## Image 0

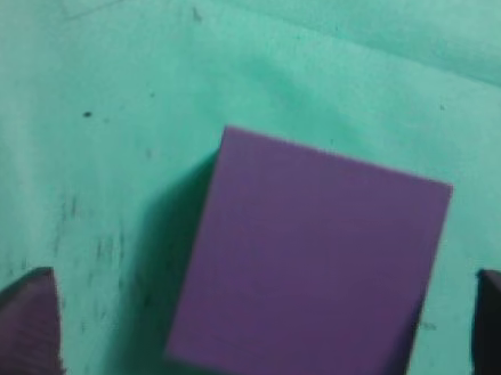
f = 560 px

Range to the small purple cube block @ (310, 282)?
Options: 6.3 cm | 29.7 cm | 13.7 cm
13.7 cm
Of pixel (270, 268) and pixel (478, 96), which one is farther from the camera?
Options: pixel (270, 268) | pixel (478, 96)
pixel (478, 96)
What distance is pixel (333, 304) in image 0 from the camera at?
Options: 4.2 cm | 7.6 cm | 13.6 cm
13.6 cm
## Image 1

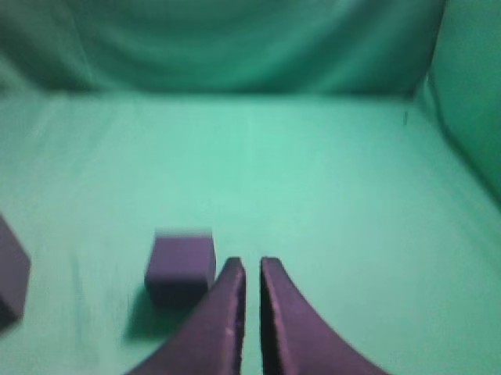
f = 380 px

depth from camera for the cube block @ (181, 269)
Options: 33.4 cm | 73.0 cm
33.4 cm
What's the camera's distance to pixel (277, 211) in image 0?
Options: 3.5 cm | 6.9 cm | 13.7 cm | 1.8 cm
13.7 cm
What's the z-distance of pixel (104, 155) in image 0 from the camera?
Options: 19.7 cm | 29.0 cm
19.7 cm
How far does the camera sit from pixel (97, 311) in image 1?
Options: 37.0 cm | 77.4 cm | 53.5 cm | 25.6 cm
37.0 cm
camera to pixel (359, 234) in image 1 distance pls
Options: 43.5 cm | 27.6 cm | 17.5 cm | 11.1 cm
43.5 cm
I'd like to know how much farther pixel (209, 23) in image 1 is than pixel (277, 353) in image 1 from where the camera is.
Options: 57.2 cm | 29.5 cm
57.2 cm
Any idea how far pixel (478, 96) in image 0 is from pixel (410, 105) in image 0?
2.4 cm
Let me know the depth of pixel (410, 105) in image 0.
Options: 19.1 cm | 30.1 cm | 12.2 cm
19.1 cm
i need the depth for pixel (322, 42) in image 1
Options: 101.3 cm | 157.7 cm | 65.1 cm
65.1 cm
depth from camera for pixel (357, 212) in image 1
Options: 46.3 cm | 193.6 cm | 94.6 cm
46.3 cm
